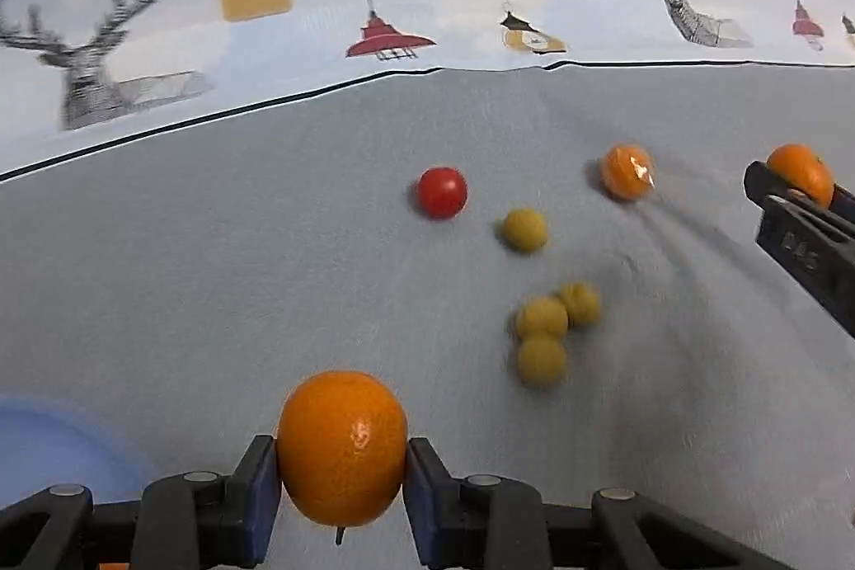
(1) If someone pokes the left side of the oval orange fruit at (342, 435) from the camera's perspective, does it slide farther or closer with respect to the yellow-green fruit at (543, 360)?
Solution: Closer
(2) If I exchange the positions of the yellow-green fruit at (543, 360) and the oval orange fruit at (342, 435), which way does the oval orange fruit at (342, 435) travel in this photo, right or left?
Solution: Right
